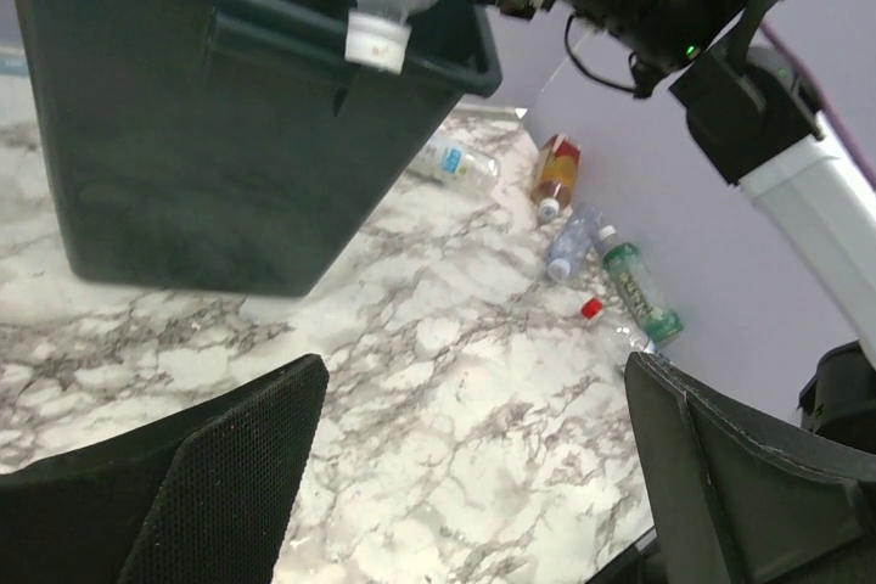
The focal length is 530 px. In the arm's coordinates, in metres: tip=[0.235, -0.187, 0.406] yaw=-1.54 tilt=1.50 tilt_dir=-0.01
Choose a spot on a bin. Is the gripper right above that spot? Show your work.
Bin: at (231, 142)
Spot straight below the gripper: (232, 565)
Gap right in the image ≈ -0.094 m
Gap up in the image ≈ 0.213 m
Image right, in the arm's axes = (cos(yaw), sin(yaw)) = (cos(-1.54), sin(-1.54)) = (0.031, -1.000)
Image up, in the arm's axes = (-sin(yaw), cos(yaw)) = (1.000, 0.031)
Move = gap right · image right + gap up · image up = -0.094 · (0.031, -1.000) + 0.213 · (1.000, 0.031) = (0.210, 0.101) m
Target = tip + move = (0.235, -0.187) + (0.210, 0.101) = (0.445, -0.086) m
Distance to move = √(0.210² + 0.101²) = 0.233 m
Lined up (within 0.02 m)? 0.233 ≥ 0.02, so no
